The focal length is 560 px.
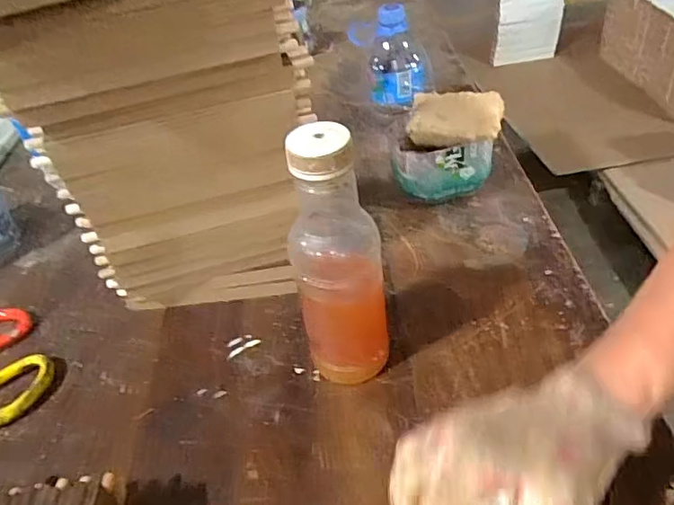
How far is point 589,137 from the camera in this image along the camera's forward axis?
6.102 feet

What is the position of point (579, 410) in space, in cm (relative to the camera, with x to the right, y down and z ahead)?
(12.7, 8.2, 29.1)

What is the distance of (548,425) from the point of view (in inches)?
11.34

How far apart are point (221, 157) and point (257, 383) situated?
0.182 meters

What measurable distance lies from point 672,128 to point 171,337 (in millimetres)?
1773

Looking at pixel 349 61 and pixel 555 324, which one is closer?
pixel 555 324

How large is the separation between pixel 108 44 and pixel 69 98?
46mm

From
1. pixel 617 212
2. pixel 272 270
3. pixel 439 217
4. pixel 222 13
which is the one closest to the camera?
pixel 222 13

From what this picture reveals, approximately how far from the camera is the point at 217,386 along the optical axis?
0.454m

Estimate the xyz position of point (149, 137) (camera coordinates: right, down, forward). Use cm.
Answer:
(-13.3, -8.2, 39.5)

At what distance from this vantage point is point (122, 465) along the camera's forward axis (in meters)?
0.409

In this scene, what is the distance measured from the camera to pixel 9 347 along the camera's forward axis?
0.497 meters

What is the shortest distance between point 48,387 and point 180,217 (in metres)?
0.182

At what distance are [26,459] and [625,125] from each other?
1.895 meters

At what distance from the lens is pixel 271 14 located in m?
0.361

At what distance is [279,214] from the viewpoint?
1.560 feet

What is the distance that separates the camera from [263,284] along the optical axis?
1.696ft

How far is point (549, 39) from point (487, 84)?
1.016ft

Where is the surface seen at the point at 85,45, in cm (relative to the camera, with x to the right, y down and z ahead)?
(-15.2, -12.5, 33.6)

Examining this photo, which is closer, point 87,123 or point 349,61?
point 87,123

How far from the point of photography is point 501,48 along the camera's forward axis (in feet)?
6.890

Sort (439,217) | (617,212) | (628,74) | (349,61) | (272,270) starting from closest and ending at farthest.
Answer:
(272,270) → (439,217) → (349,61) → (617,212) → (628,74)
